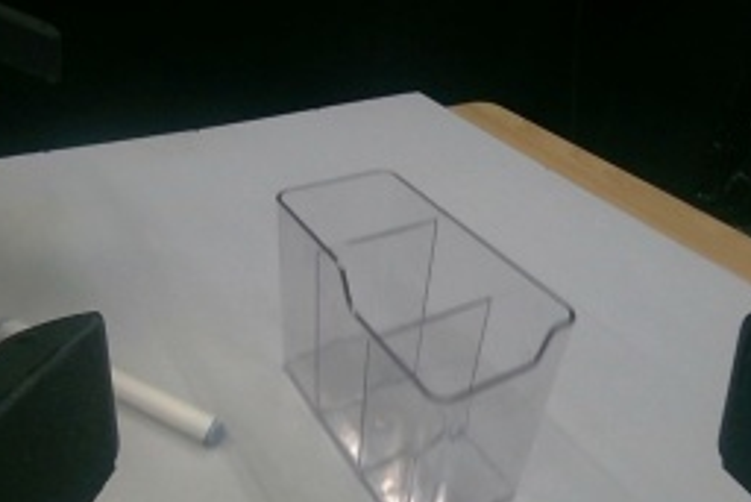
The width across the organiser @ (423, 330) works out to 155 mm.
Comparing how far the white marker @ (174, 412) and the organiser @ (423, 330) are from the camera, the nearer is the organiser.
